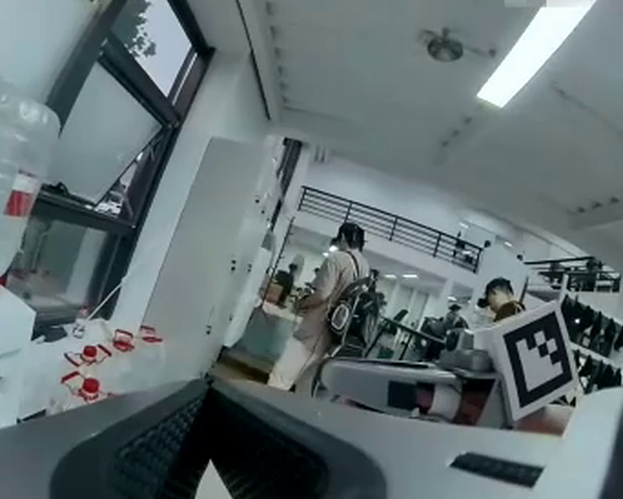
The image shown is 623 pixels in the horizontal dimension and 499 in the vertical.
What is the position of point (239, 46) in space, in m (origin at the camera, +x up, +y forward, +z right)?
(1.568, 1.778, -0.448)

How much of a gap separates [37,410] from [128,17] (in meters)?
2.103

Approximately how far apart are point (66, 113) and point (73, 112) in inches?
9.24

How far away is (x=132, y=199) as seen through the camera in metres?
1.578

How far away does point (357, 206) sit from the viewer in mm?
5593

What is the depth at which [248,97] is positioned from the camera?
216.1cm

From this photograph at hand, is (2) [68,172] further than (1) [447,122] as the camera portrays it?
No

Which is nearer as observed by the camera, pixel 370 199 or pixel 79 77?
pixel 79 77

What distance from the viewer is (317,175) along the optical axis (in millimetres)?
5521

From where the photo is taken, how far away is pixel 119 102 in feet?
3.923

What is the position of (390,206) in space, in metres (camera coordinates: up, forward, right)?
(0.823, 5.580, 1.566)

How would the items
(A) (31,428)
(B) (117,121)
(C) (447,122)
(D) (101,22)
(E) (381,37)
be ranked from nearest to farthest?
1. (A) (31,428)
2. (D) (101,22)
3. (B) (117,121)
4. (E) (381,37)
5. (C) (447,122)

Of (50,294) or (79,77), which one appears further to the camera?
(50,294)

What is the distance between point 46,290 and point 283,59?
2.624 m

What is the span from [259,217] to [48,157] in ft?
5.443

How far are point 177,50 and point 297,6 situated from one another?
911 mm

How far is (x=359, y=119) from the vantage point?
9.562ft

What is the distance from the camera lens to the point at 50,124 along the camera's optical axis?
374 mm

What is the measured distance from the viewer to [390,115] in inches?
106.74

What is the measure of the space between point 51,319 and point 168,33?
1.976 metres

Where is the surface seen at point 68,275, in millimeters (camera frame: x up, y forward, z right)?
(-183, 1279, -1506)

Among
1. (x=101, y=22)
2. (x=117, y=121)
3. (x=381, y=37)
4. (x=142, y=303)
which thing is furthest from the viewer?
(x=381, y=37)

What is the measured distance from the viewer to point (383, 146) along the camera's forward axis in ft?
10.487
